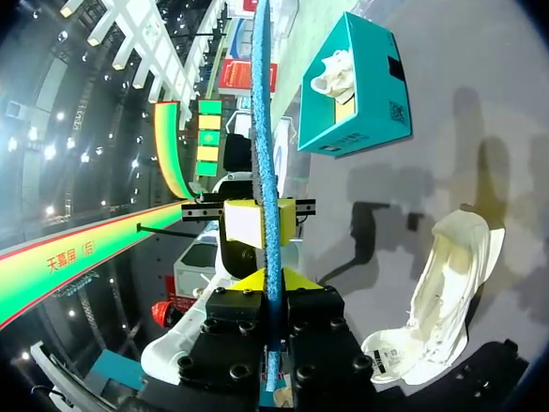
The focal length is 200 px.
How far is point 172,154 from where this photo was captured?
678.6 centimetres

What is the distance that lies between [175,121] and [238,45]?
3.905m

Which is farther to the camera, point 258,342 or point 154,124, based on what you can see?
point 154,124

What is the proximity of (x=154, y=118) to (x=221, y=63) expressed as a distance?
358.6 centimetres

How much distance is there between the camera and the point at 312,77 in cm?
59.4

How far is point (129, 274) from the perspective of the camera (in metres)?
5.942

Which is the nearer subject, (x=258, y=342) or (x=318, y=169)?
(x=258, y=342)

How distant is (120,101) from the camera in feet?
14.410

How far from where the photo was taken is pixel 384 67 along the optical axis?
287 millimetres

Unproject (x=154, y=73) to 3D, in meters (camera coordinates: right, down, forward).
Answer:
(-4.639, -5.015, 5.323)

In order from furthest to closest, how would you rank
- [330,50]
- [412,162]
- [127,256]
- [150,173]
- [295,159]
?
[150,173] → [127,256] → [295,159] → [330,50] → [412,162]

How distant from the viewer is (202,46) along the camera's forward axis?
6221 millimetres

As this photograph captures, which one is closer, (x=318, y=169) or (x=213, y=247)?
(x=318, y=169)

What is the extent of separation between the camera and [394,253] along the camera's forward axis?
35.3cm

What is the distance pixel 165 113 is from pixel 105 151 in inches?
109.16

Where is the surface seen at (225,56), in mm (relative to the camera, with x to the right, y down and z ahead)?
(-1949, -5891, 6086)

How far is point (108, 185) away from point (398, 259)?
24.252 ft

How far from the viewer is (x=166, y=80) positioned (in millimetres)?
5899

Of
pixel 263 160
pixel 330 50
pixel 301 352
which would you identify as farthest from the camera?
pixel 330 50

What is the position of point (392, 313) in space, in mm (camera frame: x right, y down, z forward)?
(246, 229, 317)

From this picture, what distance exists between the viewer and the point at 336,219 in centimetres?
63.9

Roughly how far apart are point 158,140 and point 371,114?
8.131 meters

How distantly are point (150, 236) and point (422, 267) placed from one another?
8.485 meters
